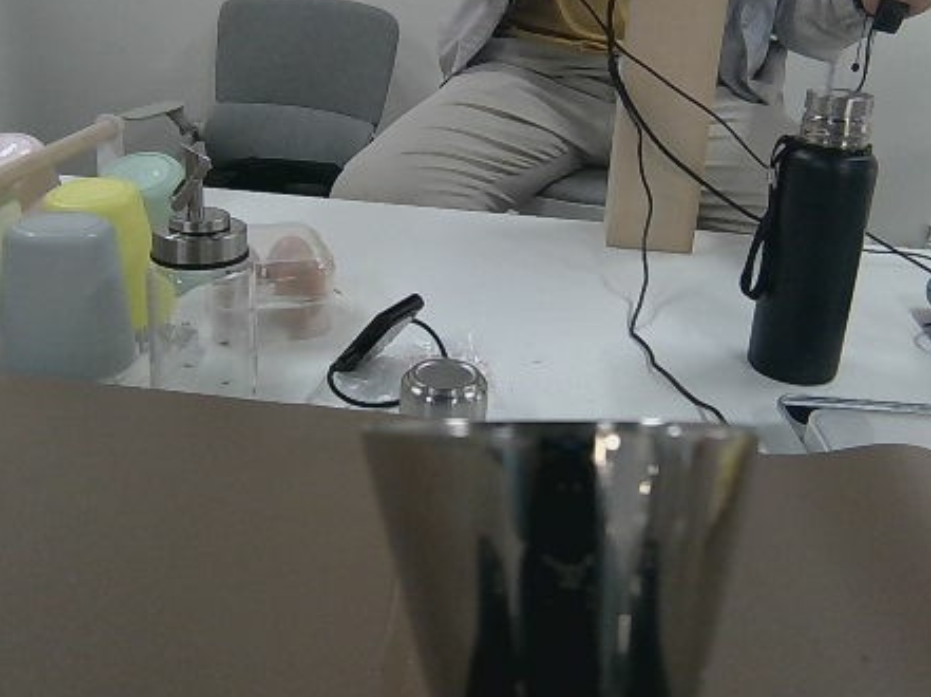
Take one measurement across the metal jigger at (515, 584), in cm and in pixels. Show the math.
True size ≈ 4.5 cm
Edge pixels: (401, 582), (718, 588)
Size in the image = √((718 − 401)² + (588 − 582)²) = 317 px
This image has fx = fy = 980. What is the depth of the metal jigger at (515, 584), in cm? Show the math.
Distance = focal length × true size ÷ size in the image = 980 × 4.5 ÷ 317 = 13.9 cm
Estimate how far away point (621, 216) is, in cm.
105.4
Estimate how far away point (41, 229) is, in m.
0.528
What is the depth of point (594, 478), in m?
0.129
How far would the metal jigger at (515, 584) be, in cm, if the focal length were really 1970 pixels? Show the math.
Distance = focal length × true size ÷ size in the image = 1970 × 4.5 ÷ 317 = 28.0 cm
